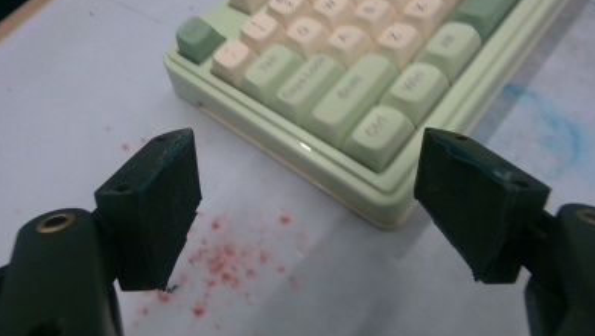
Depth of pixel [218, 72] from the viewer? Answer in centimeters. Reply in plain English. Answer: Relative to the camera, pixel [218, 72] sits at a depth of 15.1 cm.
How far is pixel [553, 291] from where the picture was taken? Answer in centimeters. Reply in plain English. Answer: From the viewpoint of this photo, pixel [553, 291] is 6.5 cm away.
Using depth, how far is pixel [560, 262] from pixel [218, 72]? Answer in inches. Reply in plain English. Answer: Pixel [218, 72] lies at a distance from pixel [560, 262] of about 5.4 in.
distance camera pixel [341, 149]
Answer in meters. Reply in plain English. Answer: The estimated depth of pixel [341, 149] from the camera is 0.124 m.
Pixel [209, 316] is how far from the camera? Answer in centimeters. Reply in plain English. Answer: Measured from the camera, pixel [209, 316] is 12.8 cm away.
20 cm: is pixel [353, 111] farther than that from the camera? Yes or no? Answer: no
